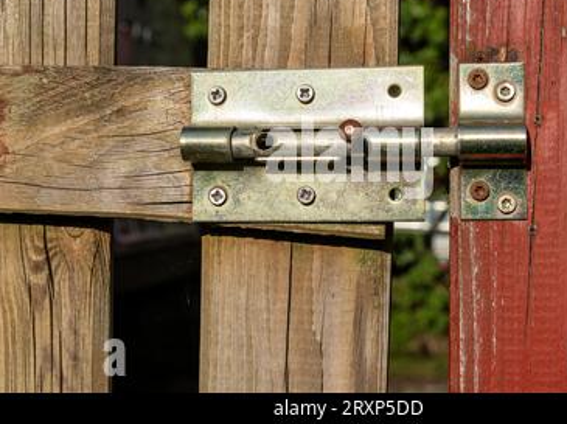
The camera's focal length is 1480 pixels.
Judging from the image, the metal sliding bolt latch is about 15.4 centimeters long.
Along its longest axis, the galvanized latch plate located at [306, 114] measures 10.4 centimeters.
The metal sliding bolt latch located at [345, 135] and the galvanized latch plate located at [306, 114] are 2.5 centimeters apart.
